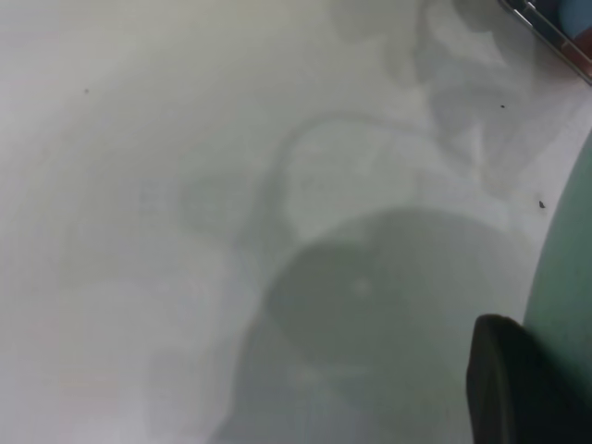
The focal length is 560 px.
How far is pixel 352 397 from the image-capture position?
217mm

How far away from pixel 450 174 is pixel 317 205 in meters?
0.085

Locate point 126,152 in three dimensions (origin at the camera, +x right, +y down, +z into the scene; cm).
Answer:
(-6.8, -3.0, 22.0)

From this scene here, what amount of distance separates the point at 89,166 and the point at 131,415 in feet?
0.299

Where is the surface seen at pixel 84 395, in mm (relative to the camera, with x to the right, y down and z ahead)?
(-68, 52, 179)

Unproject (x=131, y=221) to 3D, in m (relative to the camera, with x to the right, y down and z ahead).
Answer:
(-0.063, -0.003, 0.209)

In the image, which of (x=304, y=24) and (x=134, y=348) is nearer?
(x=134, y=348)

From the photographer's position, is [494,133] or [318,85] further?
[494,133]

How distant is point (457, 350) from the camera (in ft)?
0.813

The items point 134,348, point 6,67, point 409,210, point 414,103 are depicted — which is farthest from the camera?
point 414,103

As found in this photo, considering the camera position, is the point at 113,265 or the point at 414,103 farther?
the point at 414,103

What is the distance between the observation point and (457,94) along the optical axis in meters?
0.324

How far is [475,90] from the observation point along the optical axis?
333mm

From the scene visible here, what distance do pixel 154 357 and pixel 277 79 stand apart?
5.68 inches

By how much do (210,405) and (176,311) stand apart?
3.5 centimetres

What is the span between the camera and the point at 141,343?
193mm

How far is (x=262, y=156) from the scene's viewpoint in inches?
9.72

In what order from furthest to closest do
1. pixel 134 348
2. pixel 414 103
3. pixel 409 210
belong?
1. pixel 414 103
2. pixel 409 210
3. pixel 134 348

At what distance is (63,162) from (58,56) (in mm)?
48

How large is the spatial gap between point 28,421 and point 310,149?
0.511 ft

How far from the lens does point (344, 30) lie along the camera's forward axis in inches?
12.05

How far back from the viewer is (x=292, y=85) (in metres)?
0.273

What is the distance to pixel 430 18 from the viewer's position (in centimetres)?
34.5
